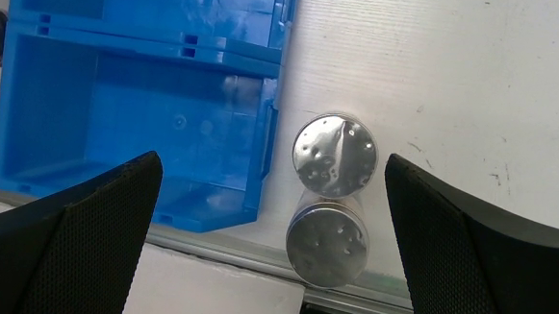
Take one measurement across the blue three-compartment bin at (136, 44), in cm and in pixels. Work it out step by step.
Physical size ≈ 24.3 cm
Edges: (8, 29), (282, 61)
Size in the image = √((282 − 8)² + (61 − 29)²) = 276 px
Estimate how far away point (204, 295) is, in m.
0.43
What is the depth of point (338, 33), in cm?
39.8
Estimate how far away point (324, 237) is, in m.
0.26
